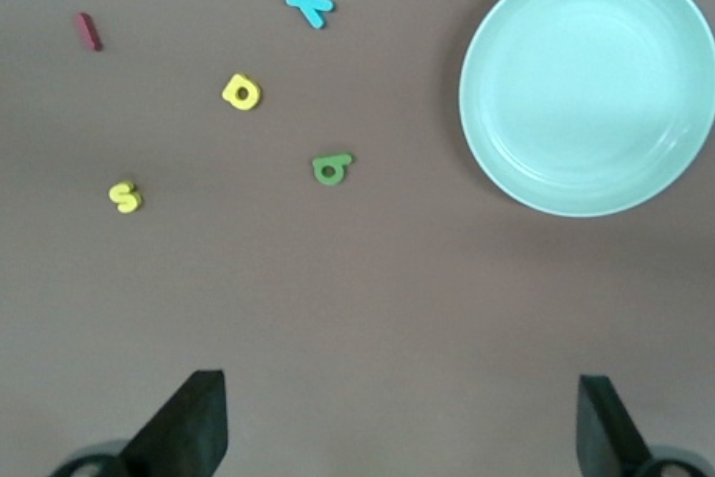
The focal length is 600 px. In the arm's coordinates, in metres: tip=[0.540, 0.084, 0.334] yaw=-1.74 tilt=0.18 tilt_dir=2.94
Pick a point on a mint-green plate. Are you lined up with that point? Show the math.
Mint-green plate: pixel (591, 75)
Going straight down, the gripper lands at: (431, 121)
Offset right in the picture ~ 0.127 m
Offset up in the picture ~ 0.038 m
Picture right, in the arm's axes = (cos(yaw), sin(yaw)) = (cos(-1.74), sin(-1.74)) = (-0.168, -0.986)
Picture up, in the arm's axes = (-sin(yaw), cos(yaw)) = (0.986, -0.168)
Move = offset right * picture right + offset up * picture up = 0.127 * (-0.168, -0.986) + 0.038 * (0.986, -0.168) = (0.016, -0.132) m
New position = tip + move = (0.540, 0.084) + (0.016, -0.132) = (0.556, -0.048) m
Distance to move = sqrt(0.016**2 + (-0.132)**2) = 0.133 m
Lined up (within 0.02 m)? 0.133 >= 0.02, so no
